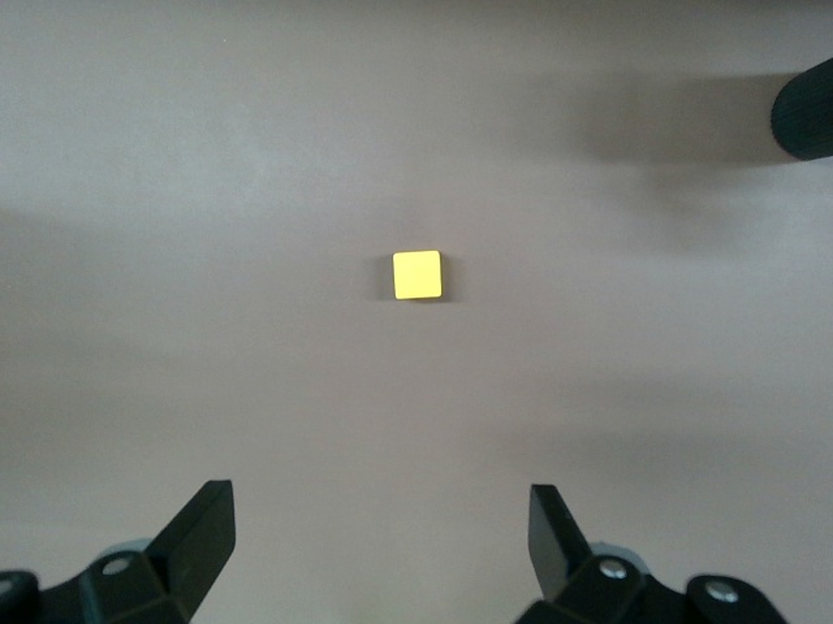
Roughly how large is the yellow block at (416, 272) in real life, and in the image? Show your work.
Physical size ≈ 5.1 cm
Endpoints: (416, 251), (418, 298)
Size in the image = √((418 - 416)² + (298 - 251)²) = 47 px
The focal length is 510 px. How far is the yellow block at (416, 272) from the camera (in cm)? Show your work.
Distance = focal length · physical size / size in the image = 510 · 5.1 / 47 = 55.3 cm
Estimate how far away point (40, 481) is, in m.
0.65
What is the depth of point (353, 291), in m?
0.60
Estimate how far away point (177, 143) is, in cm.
58.3
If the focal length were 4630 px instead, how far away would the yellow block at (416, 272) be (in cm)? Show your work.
Distance = focal length · physical size / size in the image = 4630 · 5.1 / 47 = 502.4 cm
